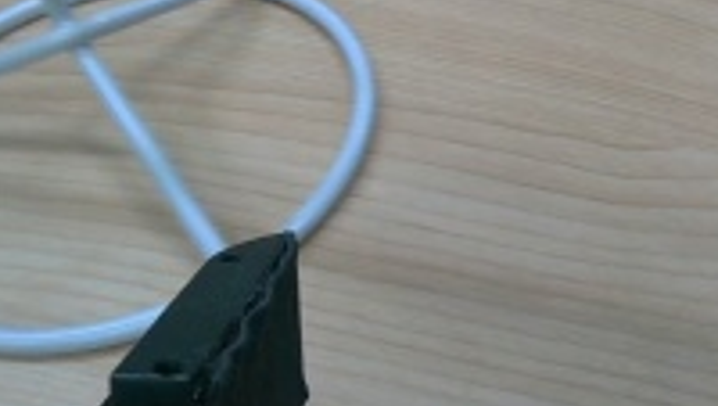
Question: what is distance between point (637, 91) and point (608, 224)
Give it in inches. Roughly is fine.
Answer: 2 inches

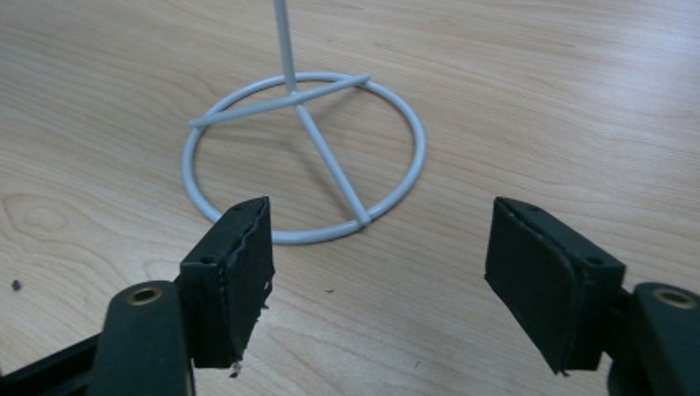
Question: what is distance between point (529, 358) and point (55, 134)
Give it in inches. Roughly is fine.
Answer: 11 inches

